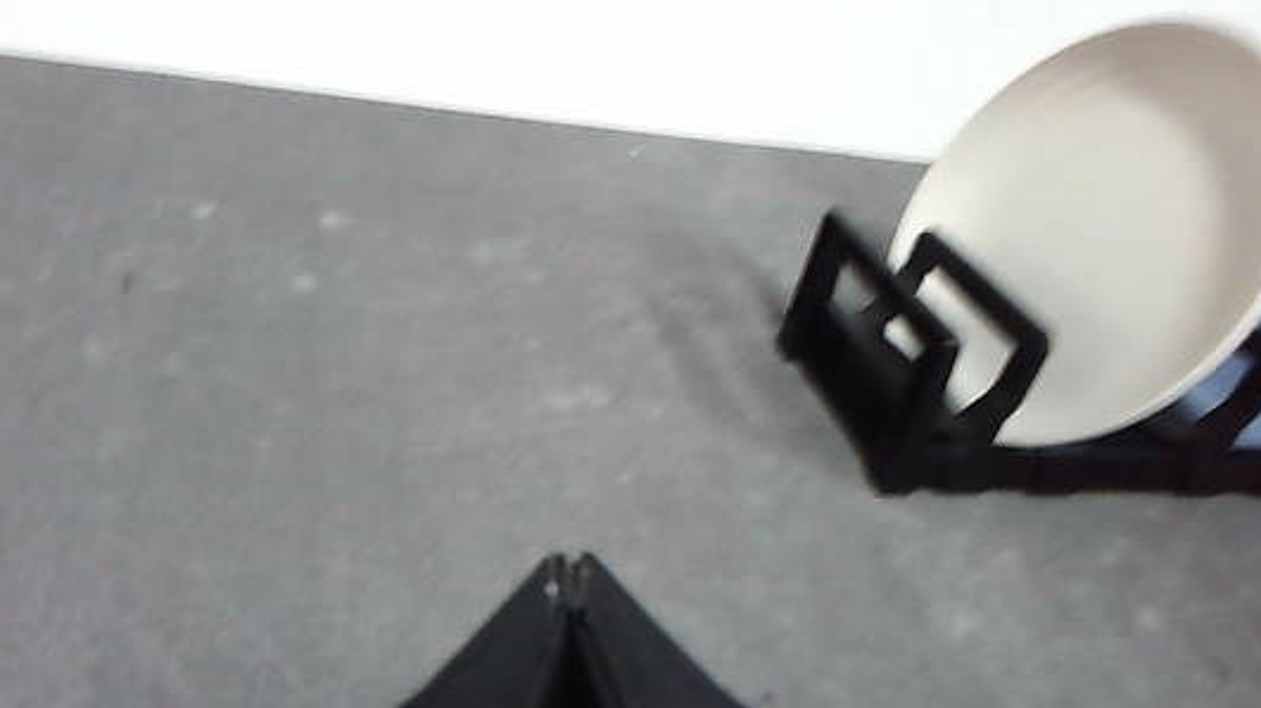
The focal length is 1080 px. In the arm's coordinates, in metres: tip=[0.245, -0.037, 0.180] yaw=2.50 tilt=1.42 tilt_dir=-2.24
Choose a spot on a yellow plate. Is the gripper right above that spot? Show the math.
Yellow plate: at (1124, 231)
Spot straight below the gripper: below the picture
Error right in the picture ≈ 0.265 m
Error up in the picture ≈ 0.357 m
Picture right, in the arm's axes = (cos(yaw), sin(yaw)) = (cos(2.50), sin(2.50)) = (-0.801, 0.598)
Picture up, in the arm's axes = (-sin(yaw), cos(yaw)) = (-0.598, -0.801)
Move = error right × picture right + error up × picture up = 0.265 × (-0.801, 0.598) + 0.357 × (-0.598, -0.801) = (-0.426, -0.127) m
New position = tip + move = (0.245, -0.037) + (-0.426, -0.127) = (-0.181, -0.164) m
Length of the move = √((-0.426)² + (-0.127)²) = 0.445 m
Lined up (within 0.02 m)? 0.445 ≥ 0.02, so no
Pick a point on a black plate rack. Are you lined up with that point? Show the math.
Black plate rack: at (896, 357)
Spot straight below the gripper: below the picture
Error right in the picture ≈ 0.171 m
Error up in the picture ≈ 0.321 m
Picture right, in the arm's axes = (cos(yaw), sin(yaw)) = (cos(2.50), sin(2.50)) = (-0.801, 0.598)
Picture up, in the arm's axes = (-sin(yaw), cos(yaw)) = (-0.598, -0.801)
Move = error right × picture right + error up × picture up = 0.171 × (-0.801, 0.598) + 0.321 × (-0.598, -0.801) = (-0.329, -0.155) m
New position = tip + move = (0.245, -0.037) + (-0.329, -0.155) = (-0.084, -0.192) m
Length of the move = √((-0.329)² + (-0.155)²) = 0.364 m
Lined up (within 0.02 m)? 0.364 ≥ 0.02, so no
